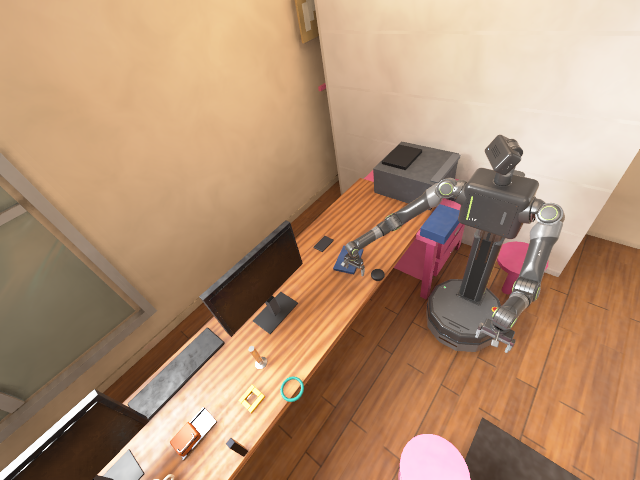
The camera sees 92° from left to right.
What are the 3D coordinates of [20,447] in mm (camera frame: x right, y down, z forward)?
(-2166, 1501, 2229)

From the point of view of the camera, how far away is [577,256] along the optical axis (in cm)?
275.2

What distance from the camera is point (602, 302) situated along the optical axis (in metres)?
2.428

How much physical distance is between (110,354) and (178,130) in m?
1.879

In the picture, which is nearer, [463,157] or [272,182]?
[463,157]

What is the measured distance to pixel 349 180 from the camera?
11.588ft

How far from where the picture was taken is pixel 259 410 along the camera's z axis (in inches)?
61.11

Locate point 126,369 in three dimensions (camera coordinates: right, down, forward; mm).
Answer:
(-1668, 1116, 2657)

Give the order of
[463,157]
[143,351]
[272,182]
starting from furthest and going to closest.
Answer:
[272,182]
[143,351]
[463,157]

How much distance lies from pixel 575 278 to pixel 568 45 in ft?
6.058

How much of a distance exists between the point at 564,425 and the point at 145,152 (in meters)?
3.283

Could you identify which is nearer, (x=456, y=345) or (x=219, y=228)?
(x=456, y=345)

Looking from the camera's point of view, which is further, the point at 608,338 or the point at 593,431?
the point at 608,338

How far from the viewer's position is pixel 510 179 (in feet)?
4.684

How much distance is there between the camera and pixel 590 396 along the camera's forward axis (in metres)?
2.010

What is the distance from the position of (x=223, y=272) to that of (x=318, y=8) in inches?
97.95

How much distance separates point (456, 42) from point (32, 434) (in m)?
4.058

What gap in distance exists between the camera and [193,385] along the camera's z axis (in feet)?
5.567

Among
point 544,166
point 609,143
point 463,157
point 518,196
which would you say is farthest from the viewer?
point 463,157

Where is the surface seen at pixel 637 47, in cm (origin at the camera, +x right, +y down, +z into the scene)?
(159.0, -96.4, 154.3)

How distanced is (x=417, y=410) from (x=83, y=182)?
265.2 centimetres

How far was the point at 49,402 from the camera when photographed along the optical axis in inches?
89.50

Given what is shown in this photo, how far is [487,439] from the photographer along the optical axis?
192.8 centimetres
